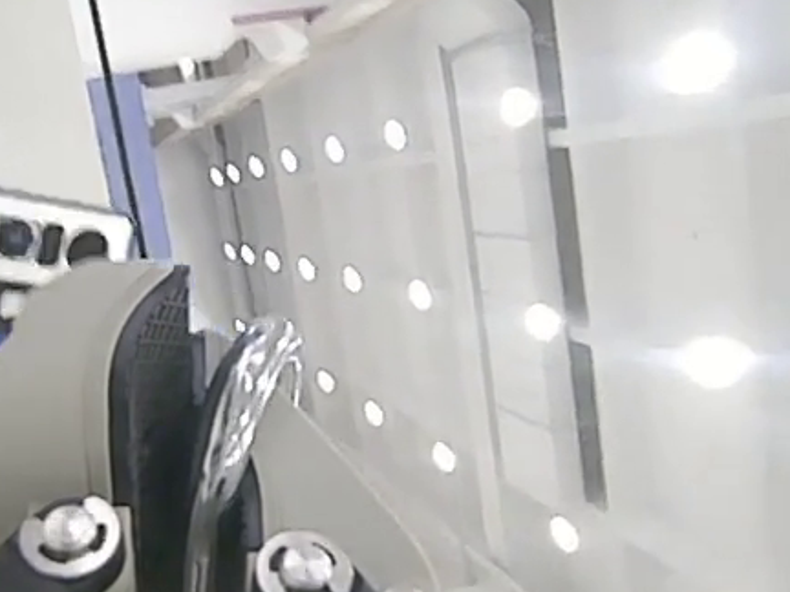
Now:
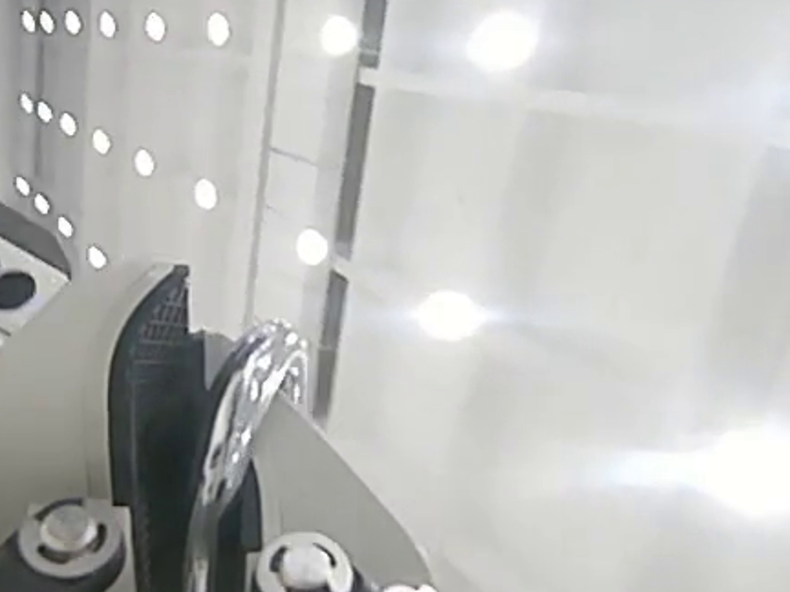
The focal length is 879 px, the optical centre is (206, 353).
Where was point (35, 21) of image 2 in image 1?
[223, 174]
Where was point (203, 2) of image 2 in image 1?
[375, 114]
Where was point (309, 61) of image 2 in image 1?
[494, 139]
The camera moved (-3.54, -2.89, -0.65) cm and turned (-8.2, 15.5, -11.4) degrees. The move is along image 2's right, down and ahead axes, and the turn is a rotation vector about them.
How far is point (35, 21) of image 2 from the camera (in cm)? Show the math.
Same point in image 1: (223, 174)
Lens distortion: small
Without the rotation = (223, 174) rotated by (8.2, -15.5, 11.4) degrees = (29, 14)
Parallax in y = 14 - 21 = -7 px, too small to triangulate
Depth ≈ 768.6 cm
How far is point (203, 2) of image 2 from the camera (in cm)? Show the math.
Same point in image 1: (375, 114)
Lens distortion: small
Without the rotation = (375, 114) rotated by (8.2, -15.5, 11.4) degrees = (196, -4)
Parallax in x = 196 - 203 = -7 px, too small to triangulate
Depth ≈ 628.1 cm
